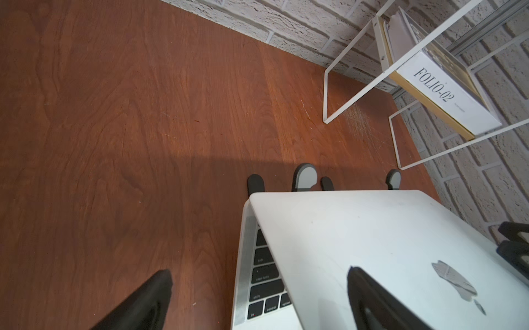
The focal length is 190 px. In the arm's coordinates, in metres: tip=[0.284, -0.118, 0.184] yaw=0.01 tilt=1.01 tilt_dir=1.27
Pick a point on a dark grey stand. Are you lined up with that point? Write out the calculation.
Dark grey stand: pixel (304, 178)
Going straight down, the gripper lands at: (201, 272)
Error right in the picture ~ 0.075 m
Error up in the picture ~ 0.084 m
Picture right, in the arm's axes = (cos(yaw), sin(yaw)) = (cos(0.01), sin(0.01)) = (1.000, 0.010)
Picture up, in the arm's axes = (-sin(yaw), cos(yaw)) = (-0.010, 1.000)
Move = error right * picture right + error up * picture up = 0.075 * (1.000, 0.010) + 0.084 * (-0.010, 1.000) = (0.074, 0.085) m
Goal = tip + move = (0.284, -0.118) + (0.074, 0.085) = (0.358, -0.033) m
Length of the move = sqrt(0.074**2 + 0.085**2) = 0.113 m
Lined up (within 0.02 m)? 0.113 >= 0.02, so no
